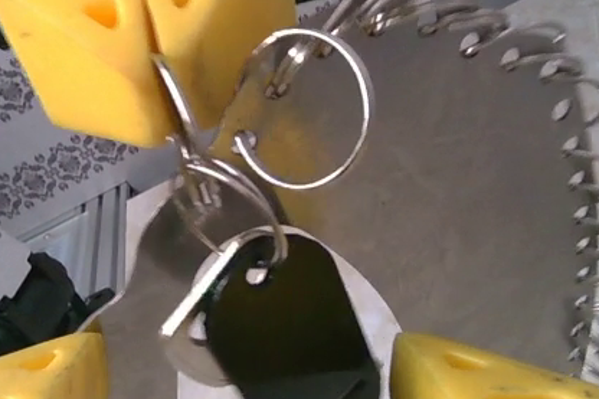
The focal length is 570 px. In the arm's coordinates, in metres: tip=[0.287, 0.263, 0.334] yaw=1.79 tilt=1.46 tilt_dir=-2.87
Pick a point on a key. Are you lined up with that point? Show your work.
Key: pixel (282, 357)
Going straight down, the gripper lands at: (268, 386)
Gap right in the picture ~ 0.003 m
Gap up in the picture ~ 0.004 m
Picture right, in the arm's axes = (cos(yaw), sin(yaw)) = (cos(1.79), sin(1.79)) = (-0.217, 0.976)
Picture up, in the arm's axes = (-sin(yaw), cos(yaw)) = (-0.976, -0.217)
Move = gap right * picture right + gap up * picture up = 0.003 * (-0.217, 0.976) + 0.004 * (-0.976, -0.217) = (-0.005, 0.002) m
Goal = tip + move = (0.287, 0.263) + (-0.005, 0.002) = (0.282, 0.265) m
Length of the move = sqrt((-0.005)**2 + 0.002**2) = 0.005 m
Lined up (within 0.02 m)? 0.005 < 0.02, so yes
